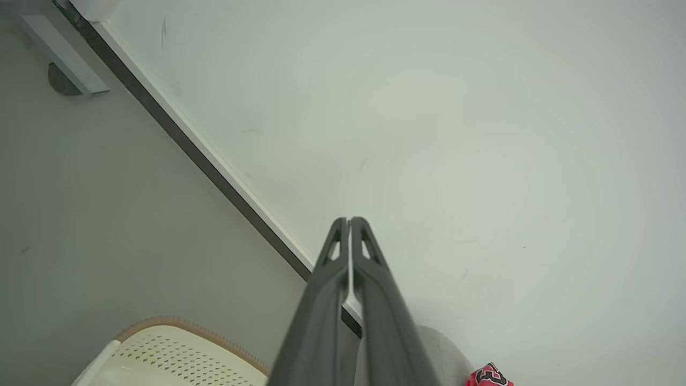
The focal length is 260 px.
Prompt: Find out if point (x=490, y=82) is farther than 0.2 meters from the camera
(yes/no)
Response: Yes

Prompt: How far back from the lens is point (x=476, y=273)?
Response: 0.715 meters

Prompt: Is point (x=202, y=147) more distant from the camera than 0.3 meters? (yes/no)
Response: Yes

Prompt: need distance point (x=569, y=207) to point (x=550, y=324)
Response: 0.416 meters

